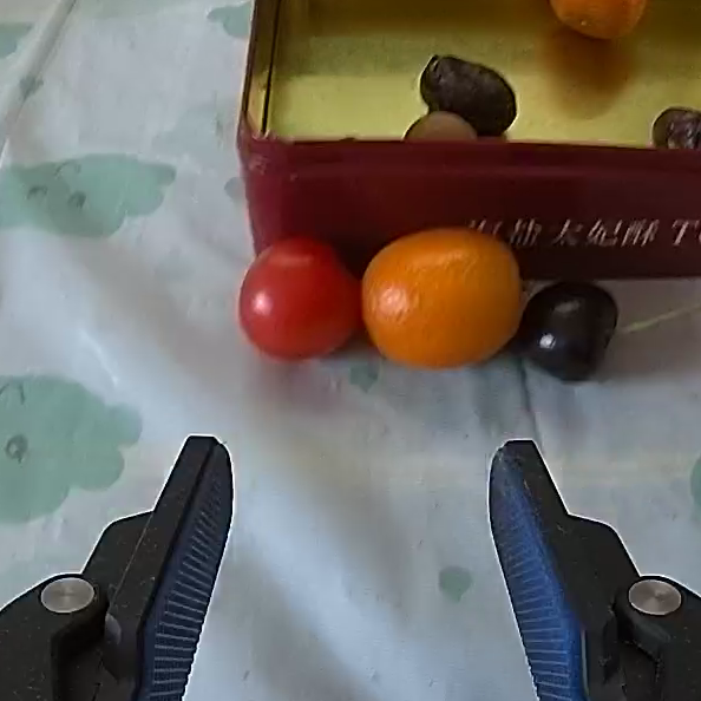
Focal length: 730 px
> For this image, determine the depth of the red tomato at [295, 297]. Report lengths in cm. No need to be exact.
18
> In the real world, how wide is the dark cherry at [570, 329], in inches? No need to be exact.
1
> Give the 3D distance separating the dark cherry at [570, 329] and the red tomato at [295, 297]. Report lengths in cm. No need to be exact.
7
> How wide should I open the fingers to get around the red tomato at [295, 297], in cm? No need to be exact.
3
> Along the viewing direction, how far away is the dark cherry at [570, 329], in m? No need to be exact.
0.18
